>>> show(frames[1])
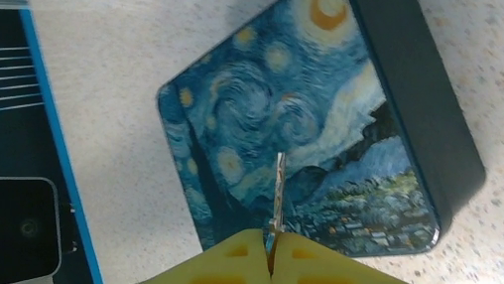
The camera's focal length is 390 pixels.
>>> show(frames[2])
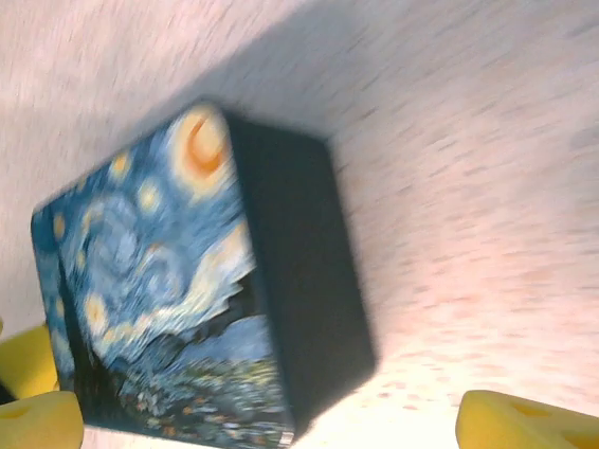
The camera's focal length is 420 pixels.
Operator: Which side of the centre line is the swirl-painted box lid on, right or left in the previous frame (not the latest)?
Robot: right
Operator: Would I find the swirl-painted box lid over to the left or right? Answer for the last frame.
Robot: left
